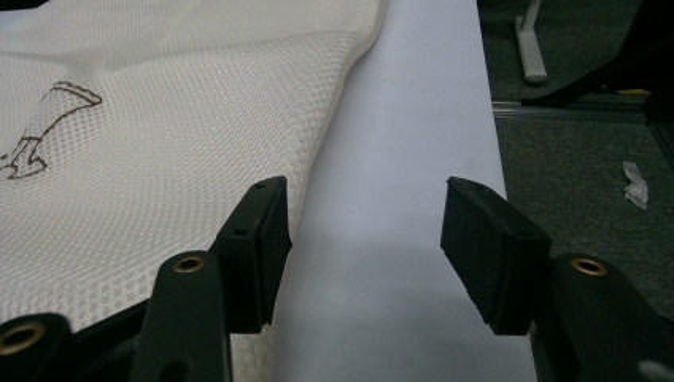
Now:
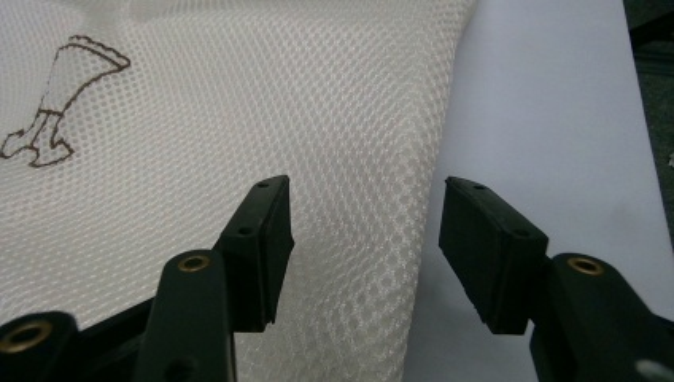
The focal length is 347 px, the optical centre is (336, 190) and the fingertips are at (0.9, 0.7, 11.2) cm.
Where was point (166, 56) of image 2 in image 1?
[130, 93]
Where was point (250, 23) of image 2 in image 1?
[195, 62]
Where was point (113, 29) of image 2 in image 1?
[90, 76]
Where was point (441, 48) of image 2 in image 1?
[326, 63]
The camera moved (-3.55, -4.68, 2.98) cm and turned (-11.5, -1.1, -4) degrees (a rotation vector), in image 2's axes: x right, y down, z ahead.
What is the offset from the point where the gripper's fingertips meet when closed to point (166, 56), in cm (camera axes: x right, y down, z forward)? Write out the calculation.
In image 1: (130, 93)
Lens distortion: small
With the camera's turn undone = (130, 93) rotated by (11.5, 1.1, 4) degrees = (132, -2)
Shift in y = -2 - 56 = -58 px
Pixels from centre = -2 - 190 = -192 px
Depth = (focal length * move down - pixels from centre * move ahead) / shift = (347 * (-4.68) - (-192) * 2.98) / (-58) = (-1623.96 - (-572.16)) / (-58) = -1051.8 / (-58) = 18.1 cm
Right of the camera ≈ -9.0 cm
Down from the camera ≈ -7.1 cm
Offset = (right, down, depth) - fingertips = (-9.0, -7.1, 18.1) - (0.9, 0.7, 11.2) = (-9.9, -7.8, 6.9) cm
Between the fingers? no
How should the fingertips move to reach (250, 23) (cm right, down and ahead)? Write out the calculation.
In image 1: (195, 62)
Lens distortion: small
With the camera's turn undone = (195, 62) rotated by (11.5, 1.1, 4) degrees = (201, -34)
Shift in y = -34 - 23 = -57 px
Pixels from centre = -34 - 190 = -224 px
Depth = (focal length * move down - pixels from centre * move ahead) / shift = (347 * (-4.68) - (-224) * 2.98) / (-57) = (-1623.96 - (-667.52)) / (-57) = -956.44 / (-57) = 16.8 cm
Right of the camera = (x - centre x) * depth / focal length = (250 - 336) * 16.8 / 347 = -4.2 cm
Down from the camera = (y - centre y) * depth / focal length = (23 - 190) * 16.8 / 347 = -8.1 cm
Offset = (right, down, depth) - fingertips = (-4.2, -8.1, 16.8) - (0.9, 0.7, 11.2) = (-5.1, -8.8, 5.6) cm
Between the fingers? no
